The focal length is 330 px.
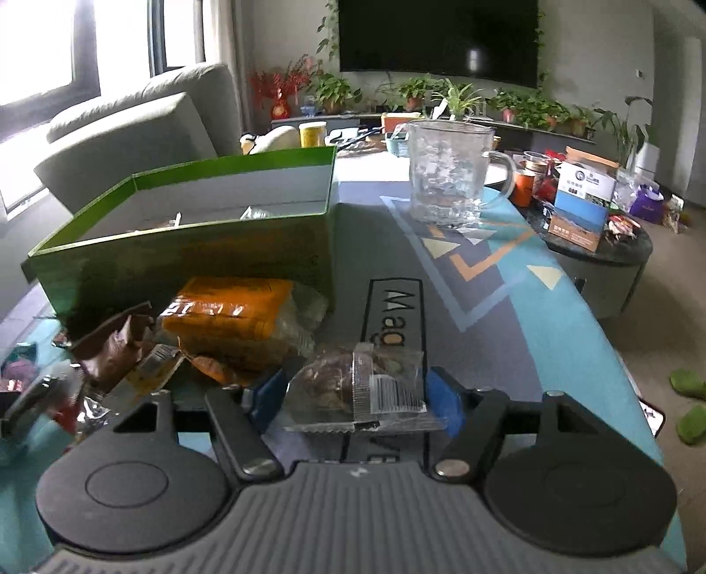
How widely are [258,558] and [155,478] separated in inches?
1.07

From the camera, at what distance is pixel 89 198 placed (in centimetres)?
62.8

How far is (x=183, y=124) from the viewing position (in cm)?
49.4

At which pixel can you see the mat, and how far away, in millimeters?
[399, 309], 211 millimeters

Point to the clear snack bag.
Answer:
(362, 389)

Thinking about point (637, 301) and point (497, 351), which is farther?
point (637, 301)

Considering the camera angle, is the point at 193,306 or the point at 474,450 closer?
the point at 474,450

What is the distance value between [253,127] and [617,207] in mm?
2440

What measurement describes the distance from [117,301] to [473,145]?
1.046 ft

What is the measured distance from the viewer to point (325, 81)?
1.99 metres

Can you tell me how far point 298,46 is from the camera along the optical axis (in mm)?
1938

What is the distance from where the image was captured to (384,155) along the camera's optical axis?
944mm

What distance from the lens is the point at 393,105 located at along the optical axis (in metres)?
2.15

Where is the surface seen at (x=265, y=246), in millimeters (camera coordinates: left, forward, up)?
(52, 181, 27)

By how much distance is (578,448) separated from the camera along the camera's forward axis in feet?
0.17

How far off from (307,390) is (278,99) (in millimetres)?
2553

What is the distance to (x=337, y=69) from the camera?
2051 mm

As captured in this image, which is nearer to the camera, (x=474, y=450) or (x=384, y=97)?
(x=474, y=450)

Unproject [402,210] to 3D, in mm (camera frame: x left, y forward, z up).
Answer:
(-50, 346, 90)
